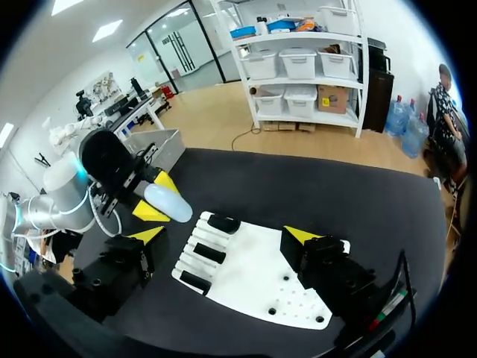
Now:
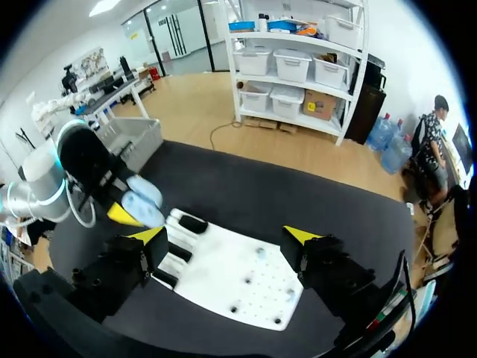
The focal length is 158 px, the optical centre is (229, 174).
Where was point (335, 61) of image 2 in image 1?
[338, 52]
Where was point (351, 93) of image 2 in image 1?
[361, 81]
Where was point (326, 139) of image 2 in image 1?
[345, 133]
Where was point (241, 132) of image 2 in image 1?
[262, 137]
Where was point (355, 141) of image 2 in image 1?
[373, 130]
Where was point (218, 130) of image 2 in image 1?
[238, 138]
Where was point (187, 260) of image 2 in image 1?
[221, 262]
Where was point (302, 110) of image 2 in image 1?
[317, 106]
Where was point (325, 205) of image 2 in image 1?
[355, 190]
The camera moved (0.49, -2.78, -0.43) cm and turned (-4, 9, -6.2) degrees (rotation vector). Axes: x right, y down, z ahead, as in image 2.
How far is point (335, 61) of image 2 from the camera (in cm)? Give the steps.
Same point in image 1: (338, 52)
Lens distortion: too large to triangulate
Estimated depth ~ 92.0 cm
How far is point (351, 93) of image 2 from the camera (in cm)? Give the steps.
Same point in image 1: (361, 81)
Lens distortion: too large to triangulate
Estimated depth ~ 92.7 cm
